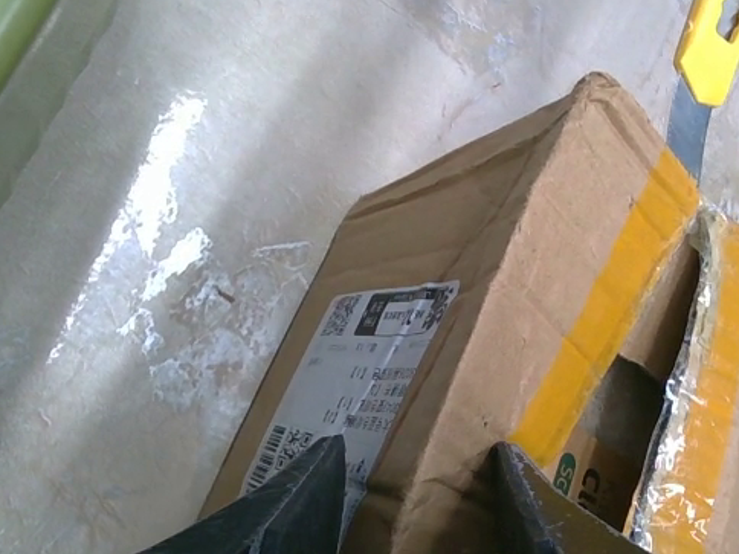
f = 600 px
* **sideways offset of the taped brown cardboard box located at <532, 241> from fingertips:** Right: 28 millimeters
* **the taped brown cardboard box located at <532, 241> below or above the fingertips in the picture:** Above
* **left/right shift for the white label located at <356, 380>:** Left: 18 millimeters
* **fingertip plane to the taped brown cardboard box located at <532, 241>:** 31 millimeters
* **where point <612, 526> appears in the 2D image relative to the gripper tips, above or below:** Below
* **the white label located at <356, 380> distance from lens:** 166 millimeters
